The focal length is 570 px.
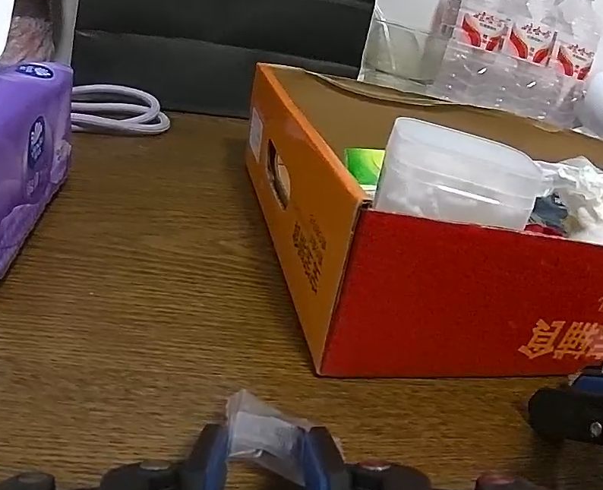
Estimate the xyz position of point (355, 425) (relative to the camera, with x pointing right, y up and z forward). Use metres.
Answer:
(0.020, -0.064, 0.195)

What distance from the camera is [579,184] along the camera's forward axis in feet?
1.016

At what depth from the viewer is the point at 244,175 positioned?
38.0cm

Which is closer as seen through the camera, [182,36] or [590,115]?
[182,36]

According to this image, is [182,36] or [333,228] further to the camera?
[182,36]

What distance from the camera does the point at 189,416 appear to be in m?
0.183

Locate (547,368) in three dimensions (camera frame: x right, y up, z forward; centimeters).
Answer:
(11.3, -5.4, 23.8)

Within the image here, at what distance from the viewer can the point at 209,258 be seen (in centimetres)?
27.6

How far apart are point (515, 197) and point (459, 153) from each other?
0.030 metres

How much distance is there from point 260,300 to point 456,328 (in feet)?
0.291

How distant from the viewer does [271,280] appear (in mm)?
270

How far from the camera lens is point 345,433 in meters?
0.190

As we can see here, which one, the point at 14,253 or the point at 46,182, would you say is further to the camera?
the point at 46,182

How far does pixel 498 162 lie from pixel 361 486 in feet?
0.576

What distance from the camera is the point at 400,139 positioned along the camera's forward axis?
22.6cm

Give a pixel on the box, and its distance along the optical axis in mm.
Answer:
(499, 288), 202 mm

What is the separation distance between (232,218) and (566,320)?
0.612 ft

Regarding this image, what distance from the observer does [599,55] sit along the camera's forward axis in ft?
2.114

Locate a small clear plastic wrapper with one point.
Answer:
(263, 428)
